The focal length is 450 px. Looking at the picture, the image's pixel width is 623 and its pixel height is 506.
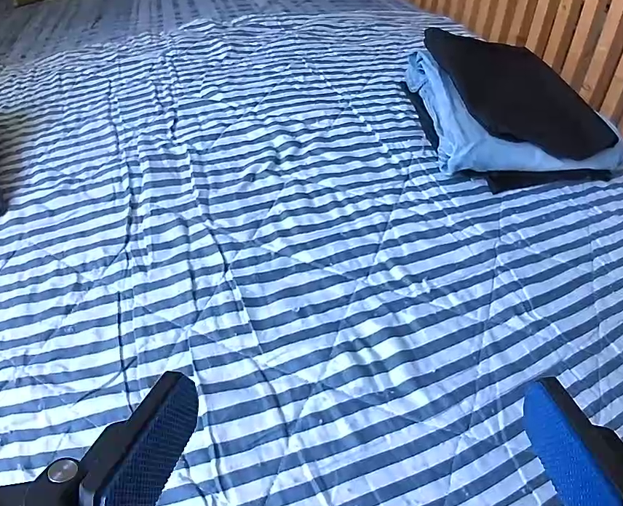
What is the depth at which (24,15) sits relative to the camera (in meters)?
0.959

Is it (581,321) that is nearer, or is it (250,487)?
(250,487)

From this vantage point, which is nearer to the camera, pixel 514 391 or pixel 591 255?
pixel 514 391

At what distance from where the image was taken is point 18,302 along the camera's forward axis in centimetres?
32.5

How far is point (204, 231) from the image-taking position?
1.275 feet

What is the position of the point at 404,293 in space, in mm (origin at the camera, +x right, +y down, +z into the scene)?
(73, 32, 348)

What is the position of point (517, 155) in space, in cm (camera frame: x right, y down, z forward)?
(21.1, -10.2, 42.4)

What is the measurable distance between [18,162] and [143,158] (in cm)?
18.1

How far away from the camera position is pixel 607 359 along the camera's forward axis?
300 mm

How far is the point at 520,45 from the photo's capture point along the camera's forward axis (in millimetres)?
650

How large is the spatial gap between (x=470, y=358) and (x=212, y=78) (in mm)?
505

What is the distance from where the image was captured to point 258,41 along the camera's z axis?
709 mm

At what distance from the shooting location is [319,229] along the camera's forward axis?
39.6 cm

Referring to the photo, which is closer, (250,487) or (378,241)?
(250,487)

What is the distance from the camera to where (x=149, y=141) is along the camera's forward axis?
1.588 ft

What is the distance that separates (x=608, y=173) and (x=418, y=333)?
38.6 cm

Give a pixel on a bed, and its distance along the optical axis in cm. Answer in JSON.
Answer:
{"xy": [286, 264], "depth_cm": 36.5}

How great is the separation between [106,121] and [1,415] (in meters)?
0.386
